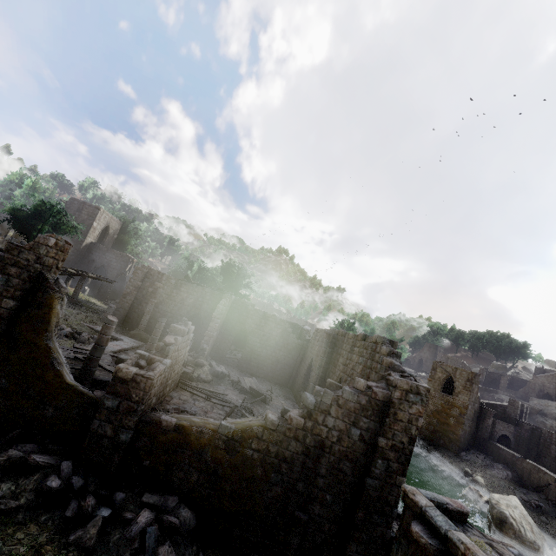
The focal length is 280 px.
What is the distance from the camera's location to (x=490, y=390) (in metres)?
67.6

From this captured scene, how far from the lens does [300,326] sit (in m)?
37.3

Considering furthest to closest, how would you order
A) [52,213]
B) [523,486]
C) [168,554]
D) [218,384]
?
[523,486] → [52,213] → [218,384] → [168,554]

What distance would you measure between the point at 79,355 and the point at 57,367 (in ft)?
19.3

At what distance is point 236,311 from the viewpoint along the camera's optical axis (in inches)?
1184

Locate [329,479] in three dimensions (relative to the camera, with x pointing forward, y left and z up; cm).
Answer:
(1011, -188, -731)

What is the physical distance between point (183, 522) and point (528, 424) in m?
52.5

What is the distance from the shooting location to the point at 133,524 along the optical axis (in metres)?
8.02

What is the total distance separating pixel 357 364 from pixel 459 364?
78073mm

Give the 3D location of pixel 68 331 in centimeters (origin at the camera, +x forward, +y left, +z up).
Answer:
(1966, 1483, -378)

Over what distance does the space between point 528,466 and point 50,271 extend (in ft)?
159

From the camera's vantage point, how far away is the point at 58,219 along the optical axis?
29.0m

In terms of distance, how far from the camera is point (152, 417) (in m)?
10.2

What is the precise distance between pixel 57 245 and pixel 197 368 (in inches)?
545

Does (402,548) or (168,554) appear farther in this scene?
(168,554)

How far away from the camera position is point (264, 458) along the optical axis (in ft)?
33.0

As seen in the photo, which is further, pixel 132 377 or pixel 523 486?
pixel 523 486

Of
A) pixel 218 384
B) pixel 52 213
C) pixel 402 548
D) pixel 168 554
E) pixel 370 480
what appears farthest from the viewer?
pixel 52 213

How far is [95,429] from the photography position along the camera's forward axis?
9.37m

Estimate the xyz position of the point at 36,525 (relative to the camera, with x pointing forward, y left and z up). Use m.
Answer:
(7.36, 6.41, -6.55)

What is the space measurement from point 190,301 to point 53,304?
19.8 m

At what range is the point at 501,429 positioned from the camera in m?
40.3
